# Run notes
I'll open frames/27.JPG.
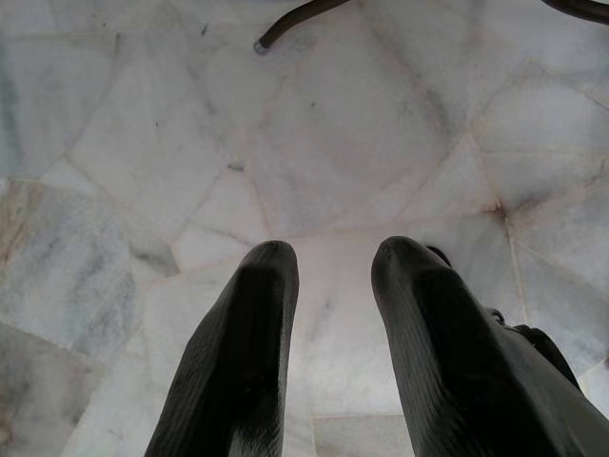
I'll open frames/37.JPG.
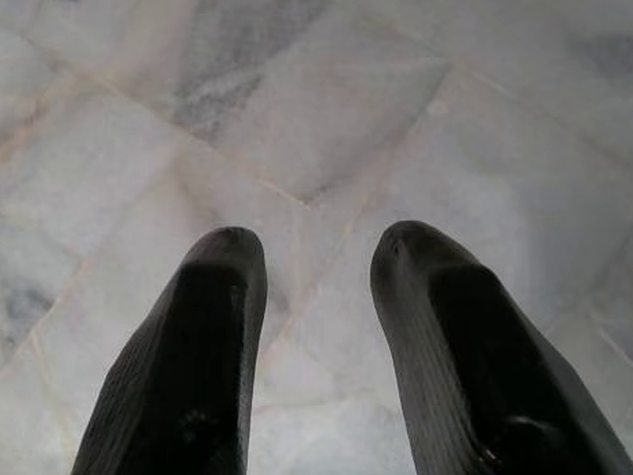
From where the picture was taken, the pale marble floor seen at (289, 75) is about 72.8 cm away.
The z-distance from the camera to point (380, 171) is 70.3 cm.
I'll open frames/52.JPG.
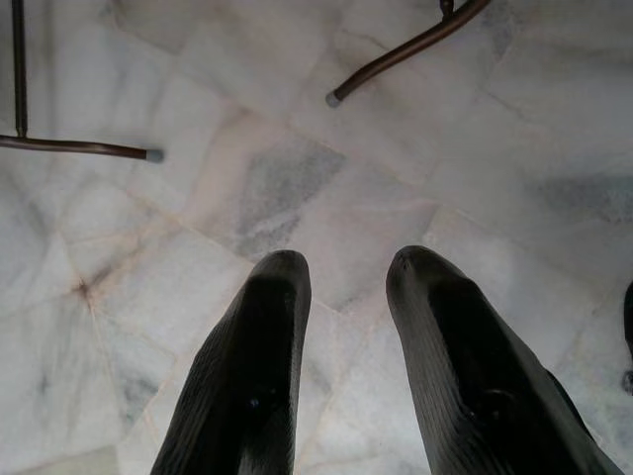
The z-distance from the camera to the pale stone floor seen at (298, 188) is 74.6 cm.
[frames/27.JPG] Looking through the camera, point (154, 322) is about 77.2 cm away.
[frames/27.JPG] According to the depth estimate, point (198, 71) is 77.1 cm from the camera.
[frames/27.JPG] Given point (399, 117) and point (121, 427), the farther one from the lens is point (121, 427).
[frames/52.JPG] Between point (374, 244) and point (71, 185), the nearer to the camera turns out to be point (374, 244).
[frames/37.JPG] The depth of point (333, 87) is 71.7 cm.
